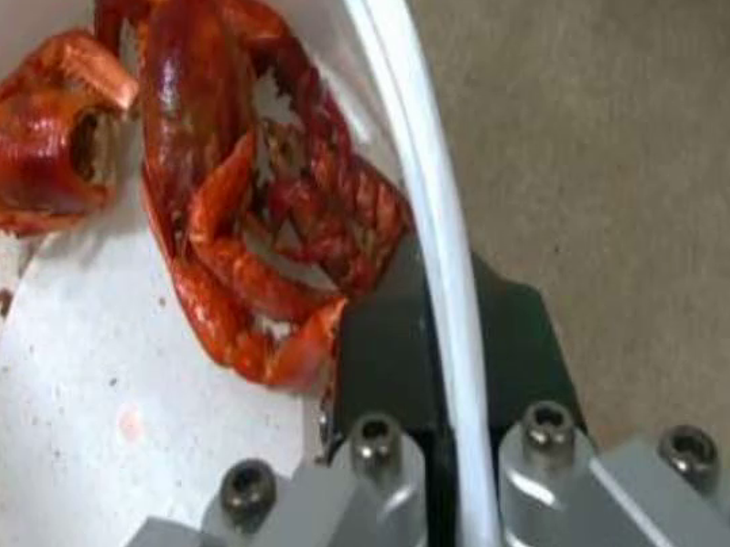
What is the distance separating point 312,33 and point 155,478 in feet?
0.332

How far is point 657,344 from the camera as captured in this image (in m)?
0.650

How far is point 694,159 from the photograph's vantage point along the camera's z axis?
2.053ft

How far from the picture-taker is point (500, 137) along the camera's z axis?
72.6 cm

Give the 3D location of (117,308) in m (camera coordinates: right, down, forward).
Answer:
(-0.071, 0.007, 0.192)

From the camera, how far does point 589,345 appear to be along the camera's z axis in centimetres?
68.9

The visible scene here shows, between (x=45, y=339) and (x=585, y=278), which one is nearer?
(x=45, y=339)

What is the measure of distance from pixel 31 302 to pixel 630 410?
2.002 feet

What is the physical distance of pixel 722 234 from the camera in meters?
0.615

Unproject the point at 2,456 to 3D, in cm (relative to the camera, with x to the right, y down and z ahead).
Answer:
(-10.9, 4.1, 20.2)

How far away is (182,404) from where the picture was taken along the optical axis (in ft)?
0.605

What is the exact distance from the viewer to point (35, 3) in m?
0.184

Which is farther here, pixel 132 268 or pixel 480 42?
pixel 480 42

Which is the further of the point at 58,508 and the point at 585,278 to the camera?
the point at 585,278

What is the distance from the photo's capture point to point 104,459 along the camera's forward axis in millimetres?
192

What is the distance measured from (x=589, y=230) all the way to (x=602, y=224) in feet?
0.044

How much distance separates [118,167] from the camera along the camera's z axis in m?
0.189

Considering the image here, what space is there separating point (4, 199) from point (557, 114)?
603 millimetres

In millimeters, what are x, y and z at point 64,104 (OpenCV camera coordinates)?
(-81, -34, 177)

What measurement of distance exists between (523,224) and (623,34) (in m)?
0.178
